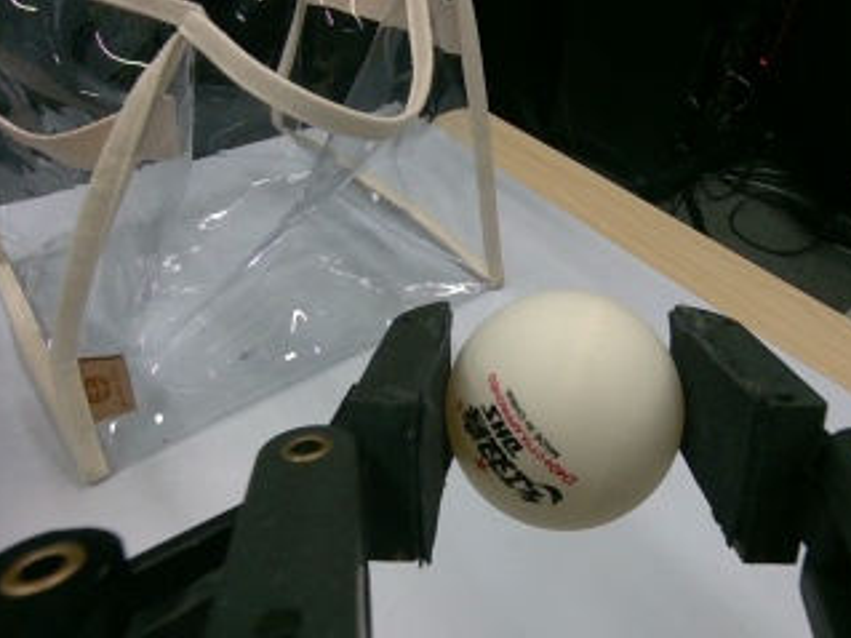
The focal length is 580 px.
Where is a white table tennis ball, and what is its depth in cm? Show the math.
Pixel: (564, 383)
Endpoints: (564, 292), (564, 527)
Span in pixels = 527 − 292 = 235 px
Physical span ≈ 3.6 cm
Depth = focal length × physical span / span in pixels = 580 × 3.6 / 235 = 8.9 cm
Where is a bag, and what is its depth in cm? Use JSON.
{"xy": [225, 204], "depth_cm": 43.8}
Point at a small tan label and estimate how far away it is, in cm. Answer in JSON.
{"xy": [108, 388], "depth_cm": 26.5}
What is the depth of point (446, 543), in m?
0.258
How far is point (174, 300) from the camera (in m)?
0.360
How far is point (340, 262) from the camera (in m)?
0.399
